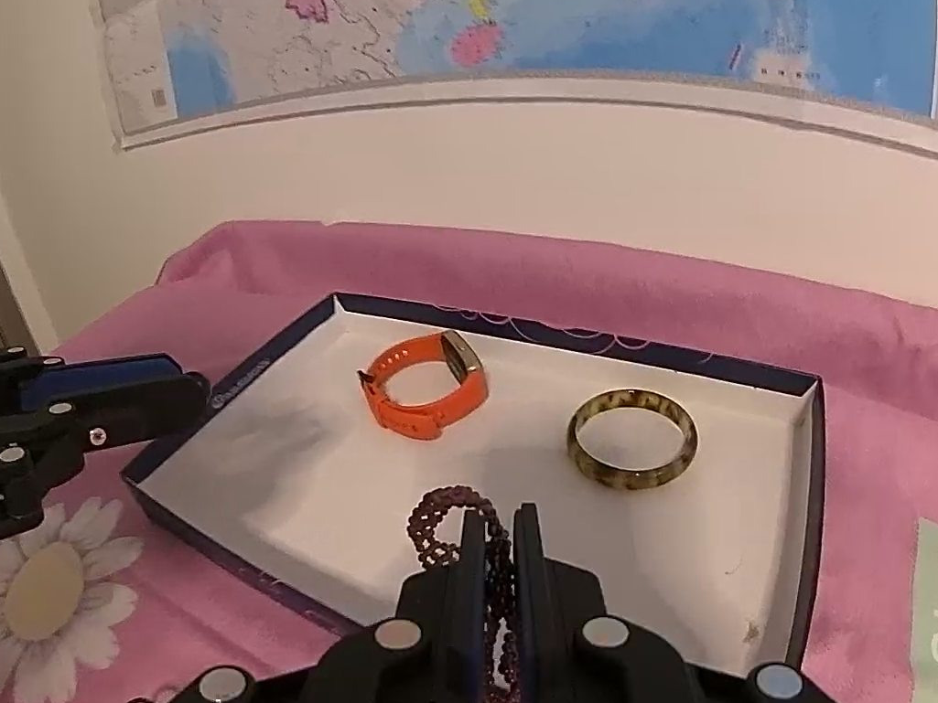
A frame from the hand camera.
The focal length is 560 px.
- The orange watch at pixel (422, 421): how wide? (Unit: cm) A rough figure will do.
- 6 cm
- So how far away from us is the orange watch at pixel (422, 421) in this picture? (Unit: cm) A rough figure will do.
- 27 cm
